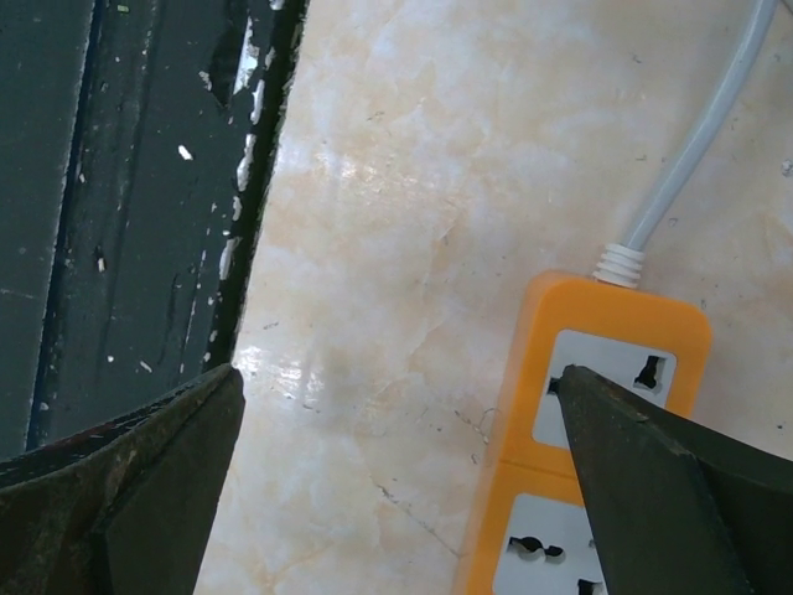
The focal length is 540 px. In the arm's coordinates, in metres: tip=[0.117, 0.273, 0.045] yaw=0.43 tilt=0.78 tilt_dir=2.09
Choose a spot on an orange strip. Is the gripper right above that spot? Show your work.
Orange strip: pixel (618, 360)
Spot straight below the gripper: (416, 350)
Error right in the picture: about 0.058 m
Error up in the picture: about 0.005 m
Picture right, in the arm's axes = (cos(yaw), sin(yaw)) = (cos(0.43), sin(0.43)) = (0.909, 0.417)
Picture up, in the arm's axes = (-sin(yaw), cos(yaw)) = (-0.417, 0.909)
Move = error right * picture right + error up * picture up = 0.058 * (0.909, 0.417) + 0.005 * (-0.417, 0.909) = (0.051, 0.029) m
Target = tip + move = (0.117, 0.273) + (0.051, 0.029) = (0.168, 0.302) m
Length of the move = sqrt(0.051^2 + 0.029^2) = 0.059 m
Lined up (within 0.02 m)? 0.059 >= 0.02, so no
